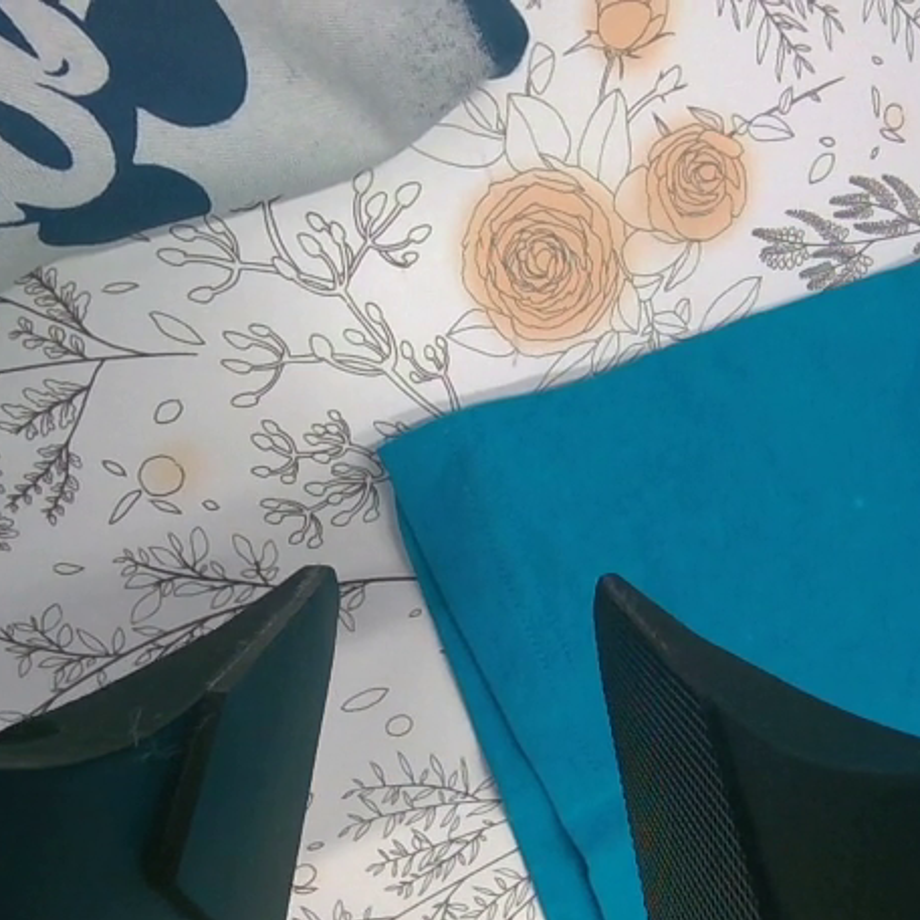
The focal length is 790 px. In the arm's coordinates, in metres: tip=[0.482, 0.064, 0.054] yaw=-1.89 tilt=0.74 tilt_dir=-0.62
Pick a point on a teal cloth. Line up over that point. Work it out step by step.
Teal cloth: at (866, 483)
Spot straight below the gripper: (421, 543)
Gap right in the image ≈ 0.121 m
Gap up in the image ≈ 0.009 m
Image right, in the arm's axes = (cos(yaw), sin(yaw)) = (cos(-1.89), sin(-1.89)) = (-0.314, -0.949)
Image up, in the arm's axes = (-sin(yaw), cos(yaw)) = (0.949, -0.314)
Move = gap right · image right + gap up · image up = 0.121 · (-0.314, -0.949) + 0.009 · (0.949, -0.314) = (-0.029, -0.118) m
New position = tip + move = (0.482, 0.064) + (-0.029, -0.118) = (0.453, -0.054) m
Length of the move = √((-0.029)² + (-0.118)²) = 0.122 m
Lined up already (within 0.02 m)? 0.122 ≥ 0.02, so no
